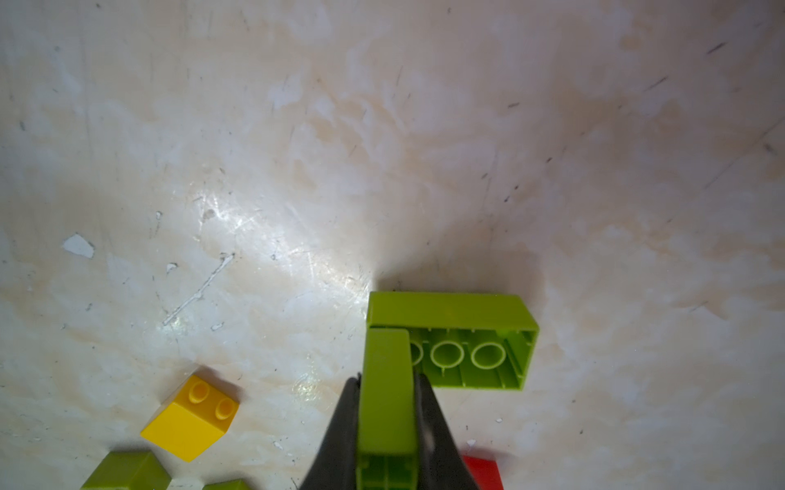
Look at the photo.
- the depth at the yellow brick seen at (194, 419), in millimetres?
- Roughly 141 millimetres from the viewpoint.
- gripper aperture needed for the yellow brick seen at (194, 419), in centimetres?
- roughly 4.2 centimetres
